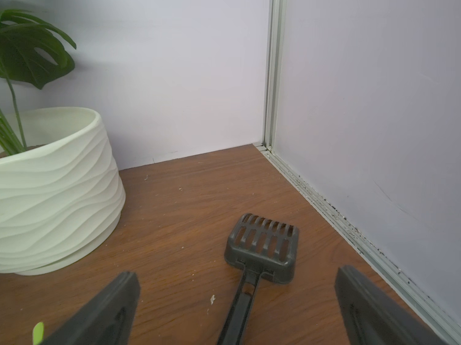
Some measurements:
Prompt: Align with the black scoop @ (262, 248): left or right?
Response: right

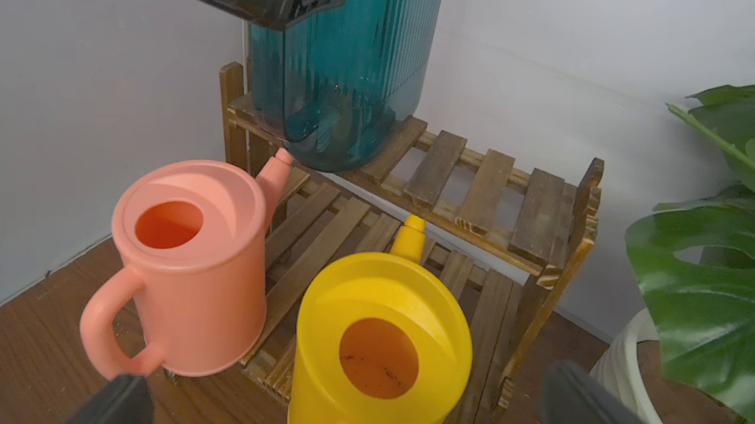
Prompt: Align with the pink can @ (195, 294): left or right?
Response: left

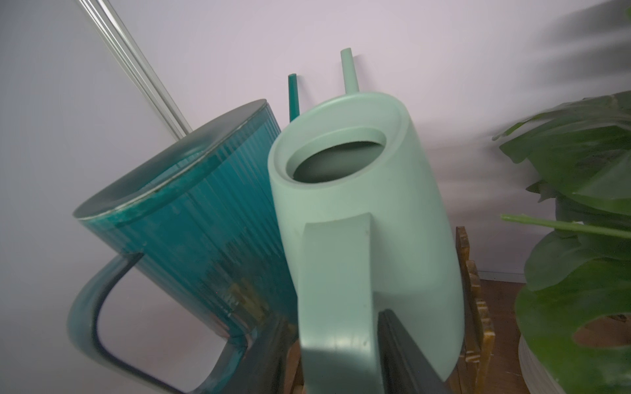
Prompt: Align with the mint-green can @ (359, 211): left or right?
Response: right

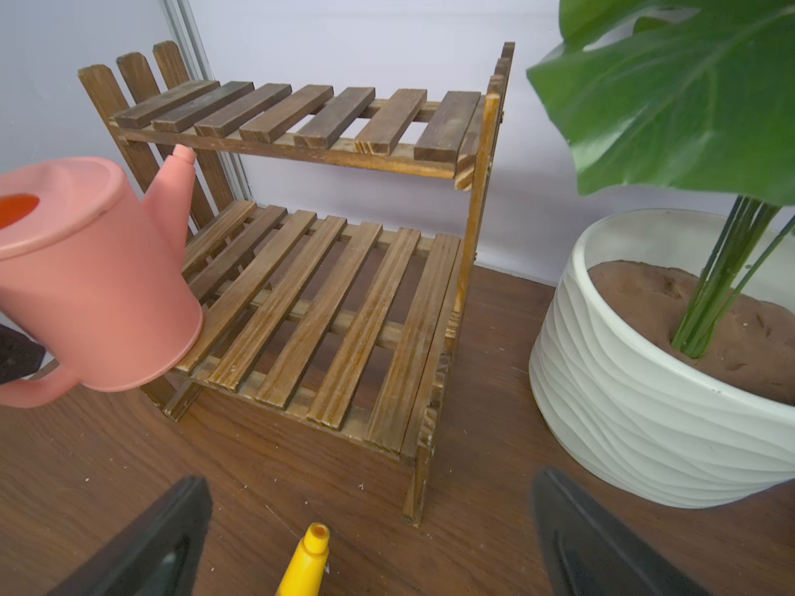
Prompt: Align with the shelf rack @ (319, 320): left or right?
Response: left

